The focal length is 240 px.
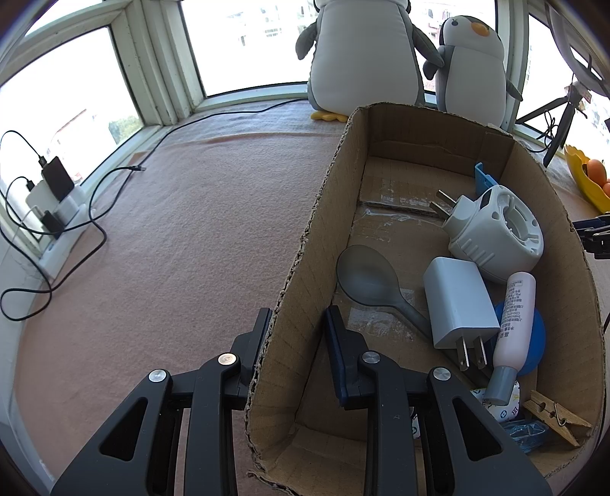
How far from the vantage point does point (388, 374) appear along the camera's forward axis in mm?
67

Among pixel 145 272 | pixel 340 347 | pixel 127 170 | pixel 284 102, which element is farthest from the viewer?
pixel 284 102

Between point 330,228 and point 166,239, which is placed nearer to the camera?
point 330,228

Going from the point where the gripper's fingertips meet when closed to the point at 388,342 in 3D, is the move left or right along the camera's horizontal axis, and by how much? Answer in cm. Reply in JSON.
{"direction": "right", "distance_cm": 4.8}

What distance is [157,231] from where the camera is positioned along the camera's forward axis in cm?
20.1

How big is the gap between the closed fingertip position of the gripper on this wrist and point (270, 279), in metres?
0.035

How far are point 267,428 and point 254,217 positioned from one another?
159 mm

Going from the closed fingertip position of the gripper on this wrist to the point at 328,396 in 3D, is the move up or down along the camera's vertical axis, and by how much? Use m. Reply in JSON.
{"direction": "down", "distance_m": 0.037}

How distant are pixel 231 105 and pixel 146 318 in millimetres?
464

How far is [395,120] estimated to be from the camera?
0.611 ft

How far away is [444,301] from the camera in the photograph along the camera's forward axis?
0.099m

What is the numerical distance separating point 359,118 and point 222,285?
0.173m

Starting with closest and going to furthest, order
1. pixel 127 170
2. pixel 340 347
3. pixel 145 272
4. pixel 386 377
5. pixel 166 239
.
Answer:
1. pixel 386 377
2. pixel 340 347
3. pixel 145 272
4. pixel 166 239
5. pixel 127 170

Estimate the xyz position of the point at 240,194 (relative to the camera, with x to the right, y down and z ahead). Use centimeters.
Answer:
(-5.8, -5.7, 21.4)

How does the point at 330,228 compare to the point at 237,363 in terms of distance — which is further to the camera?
the point at 330,228

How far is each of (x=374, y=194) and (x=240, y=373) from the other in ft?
0.540

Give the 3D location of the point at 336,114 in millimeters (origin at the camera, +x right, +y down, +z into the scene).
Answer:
(53, -205, 298)

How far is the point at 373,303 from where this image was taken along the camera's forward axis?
126 mm

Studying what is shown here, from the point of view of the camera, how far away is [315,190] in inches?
7.99

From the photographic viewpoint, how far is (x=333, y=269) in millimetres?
130

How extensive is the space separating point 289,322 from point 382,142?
0.682 feet

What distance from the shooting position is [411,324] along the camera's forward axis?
0.119 meters

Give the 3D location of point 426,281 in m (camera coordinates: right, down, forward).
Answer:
(0.074, 0.016, 0.122)

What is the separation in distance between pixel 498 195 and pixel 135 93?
2.063 feet

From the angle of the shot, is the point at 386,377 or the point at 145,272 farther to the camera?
the point at 145,272

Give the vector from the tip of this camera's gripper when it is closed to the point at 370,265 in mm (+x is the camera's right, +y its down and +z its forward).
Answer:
(42, -28, 6)

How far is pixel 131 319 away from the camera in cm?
14.5
